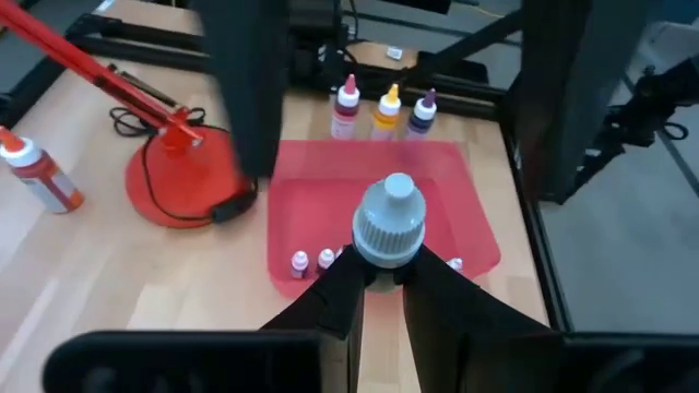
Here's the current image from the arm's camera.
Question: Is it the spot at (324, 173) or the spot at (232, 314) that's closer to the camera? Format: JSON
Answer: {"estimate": "spot at (232, 314)"}

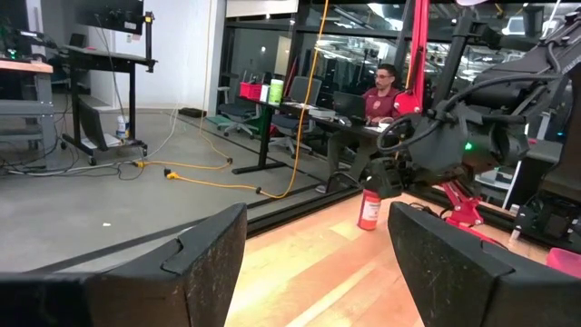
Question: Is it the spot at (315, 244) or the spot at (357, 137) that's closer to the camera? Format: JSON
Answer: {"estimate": "spot at (315, 244)"}

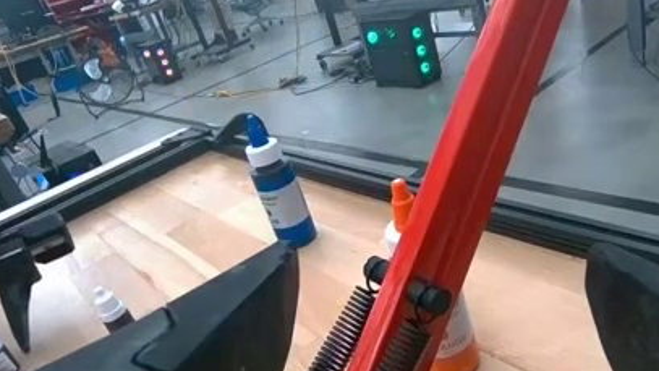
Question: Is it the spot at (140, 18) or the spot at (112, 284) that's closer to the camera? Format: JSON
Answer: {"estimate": "spot at (112, 284)"}

